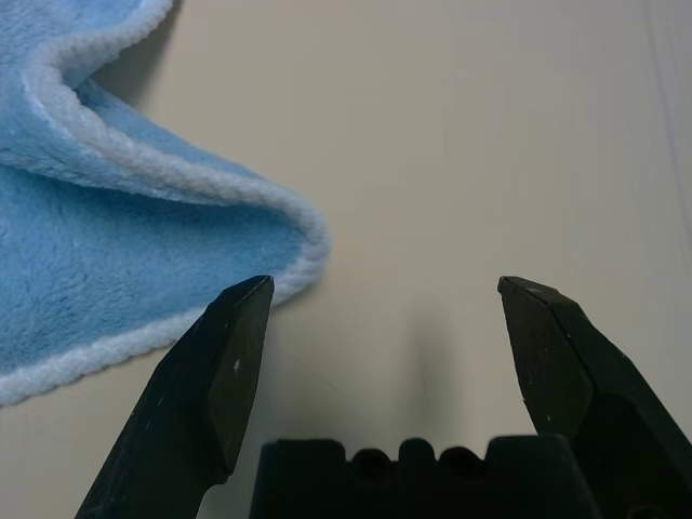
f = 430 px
| less depth (pixel [62, 164] vs pixel [421, 433]) | pixel [62, 164] |
| camera depth of pixel [134, 263] | 5.6 in |
| larger camera distance pixel [602, 158] or pixel [361, 344] | pixel [602, 158] |
| measured depth of pixel [467, 104] | 9.7 in |
| measured depth of pixel [562, 231] | 10.7 in |
